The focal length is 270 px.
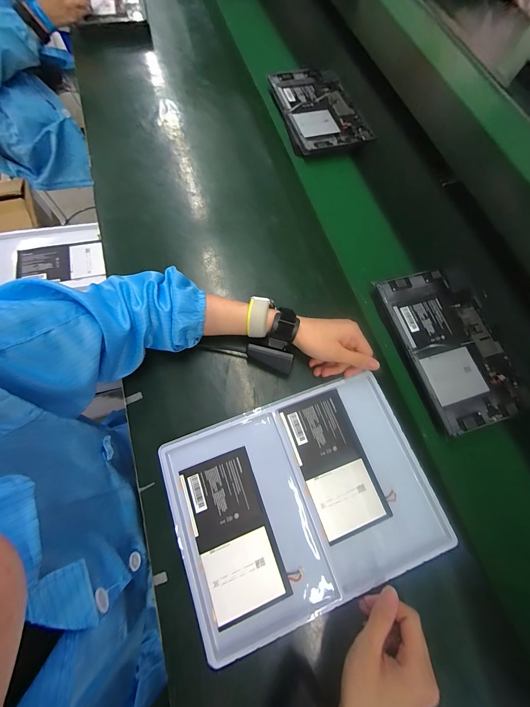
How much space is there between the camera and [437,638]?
32.9 centimetres

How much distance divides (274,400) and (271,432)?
0.154ft

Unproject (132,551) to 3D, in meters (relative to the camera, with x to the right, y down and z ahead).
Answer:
(-0.170, 0.254, 0.346)

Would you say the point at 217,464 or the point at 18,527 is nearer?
the point at 18,527

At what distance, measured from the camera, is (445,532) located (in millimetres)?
338

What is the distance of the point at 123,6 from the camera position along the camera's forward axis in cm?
66.6

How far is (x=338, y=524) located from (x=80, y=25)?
3.867 ft

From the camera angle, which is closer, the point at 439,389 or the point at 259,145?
the point at 439,389

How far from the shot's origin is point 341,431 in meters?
0.38

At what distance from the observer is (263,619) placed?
1.017ft

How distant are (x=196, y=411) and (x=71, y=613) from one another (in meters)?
0.22

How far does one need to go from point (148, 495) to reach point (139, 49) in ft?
3.28

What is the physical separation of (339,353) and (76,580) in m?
0.33

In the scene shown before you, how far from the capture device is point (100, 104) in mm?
595

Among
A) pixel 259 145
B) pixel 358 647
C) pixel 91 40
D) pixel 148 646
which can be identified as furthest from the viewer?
pixel 91 40

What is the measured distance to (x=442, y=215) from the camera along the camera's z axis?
1.862 feet

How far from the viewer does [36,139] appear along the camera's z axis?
0.76 meters

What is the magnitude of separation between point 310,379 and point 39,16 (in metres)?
1.03

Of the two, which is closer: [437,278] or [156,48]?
[437,278]

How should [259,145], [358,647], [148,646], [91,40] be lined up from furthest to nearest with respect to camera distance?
1. [91,40]
2. [259,145]
3. [148,646]
4. [358,647]

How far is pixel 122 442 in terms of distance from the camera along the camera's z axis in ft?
1.54

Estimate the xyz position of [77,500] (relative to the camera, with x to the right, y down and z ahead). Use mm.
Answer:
(-190, 148, 272)

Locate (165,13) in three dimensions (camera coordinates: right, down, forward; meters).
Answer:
(-0.266, -0.908, 0.706)
